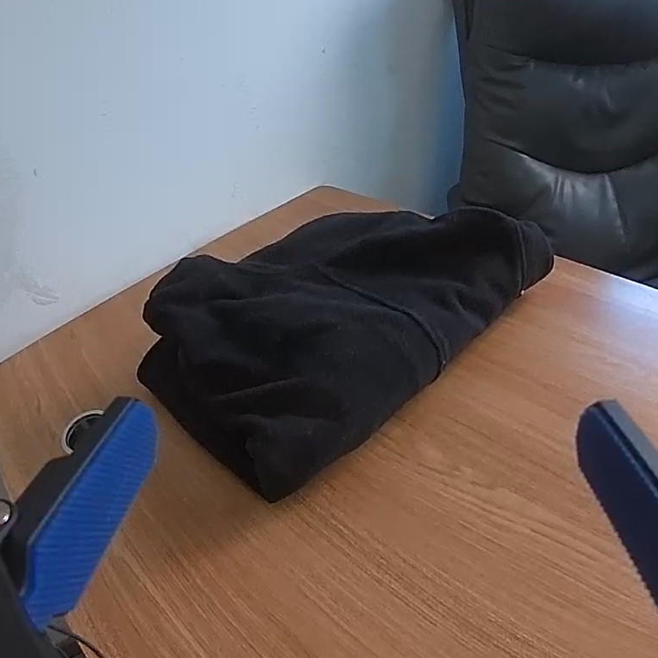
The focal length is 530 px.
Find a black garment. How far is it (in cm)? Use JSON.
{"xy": [344, 327], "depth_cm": 45.5}
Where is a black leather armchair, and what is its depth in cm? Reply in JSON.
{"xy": [592, 112], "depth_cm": 100.4}
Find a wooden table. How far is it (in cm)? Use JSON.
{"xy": [513, 566], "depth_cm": 33.7}
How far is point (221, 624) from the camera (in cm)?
31.9
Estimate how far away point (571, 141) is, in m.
1.017
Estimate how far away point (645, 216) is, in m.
1.051
